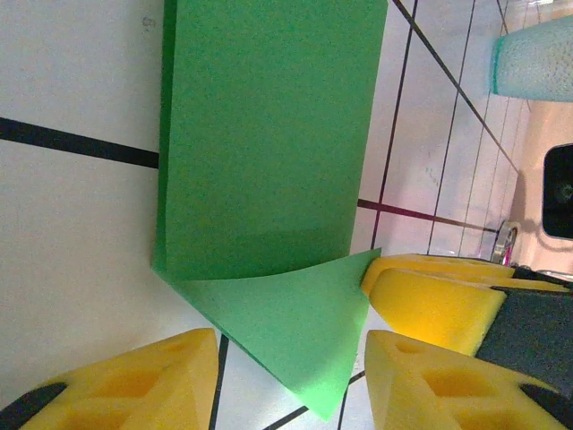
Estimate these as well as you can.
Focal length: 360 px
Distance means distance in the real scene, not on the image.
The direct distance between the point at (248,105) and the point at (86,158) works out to 4.9 centimetres.
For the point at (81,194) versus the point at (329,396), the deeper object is the point at (329,396).
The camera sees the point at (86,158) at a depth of 7.7 centimetres.
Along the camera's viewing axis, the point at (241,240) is 11.4 centimetres out.
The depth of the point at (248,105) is 10.7 centimetres.
